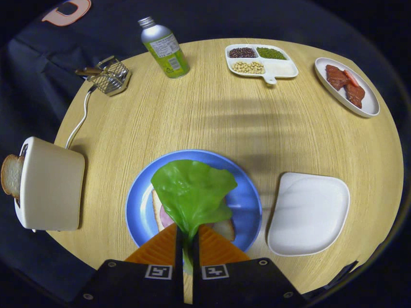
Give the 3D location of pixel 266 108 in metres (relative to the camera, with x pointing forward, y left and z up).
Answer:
(0.264, -0.113, 0.096)

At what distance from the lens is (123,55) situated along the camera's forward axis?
56.8cm

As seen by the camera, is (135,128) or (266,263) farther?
(135,128)

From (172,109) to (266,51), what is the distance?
30.8 cm

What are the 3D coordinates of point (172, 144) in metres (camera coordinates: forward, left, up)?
(0.277, 0.058, 0.020)

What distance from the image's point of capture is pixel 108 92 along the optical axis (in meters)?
0.354

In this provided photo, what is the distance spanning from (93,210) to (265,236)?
1.136 ft

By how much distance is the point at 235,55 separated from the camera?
1.041ft

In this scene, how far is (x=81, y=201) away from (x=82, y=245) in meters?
0.142

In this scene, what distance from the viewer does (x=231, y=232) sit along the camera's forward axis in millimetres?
186

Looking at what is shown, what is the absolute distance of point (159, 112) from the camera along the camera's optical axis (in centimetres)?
31.0

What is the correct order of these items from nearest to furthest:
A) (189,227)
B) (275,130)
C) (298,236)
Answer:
(189,227), (298,236), (275,130)

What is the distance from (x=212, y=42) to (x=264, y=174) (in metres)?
0.464

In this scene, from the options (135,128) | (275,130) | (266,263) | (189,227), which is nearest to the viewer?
(266,263)

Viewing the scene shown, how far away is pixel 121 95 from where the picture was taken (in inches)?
14.54

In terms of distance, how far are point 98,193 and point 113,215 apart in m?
0.071

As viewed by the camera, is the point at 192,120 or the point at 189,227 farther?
the point at 192,120

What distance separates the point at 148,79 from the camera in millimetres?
366

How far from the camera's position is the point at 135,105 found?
1.107 feet

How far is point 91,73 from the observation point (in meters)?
0.246

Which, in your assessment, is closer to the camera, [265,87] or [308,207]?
[308,207]

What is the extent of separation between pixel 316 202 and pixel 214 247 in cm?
19.3

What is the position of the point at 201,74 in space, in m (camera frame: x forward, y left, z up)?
(0.329, 0.005, 0.216)
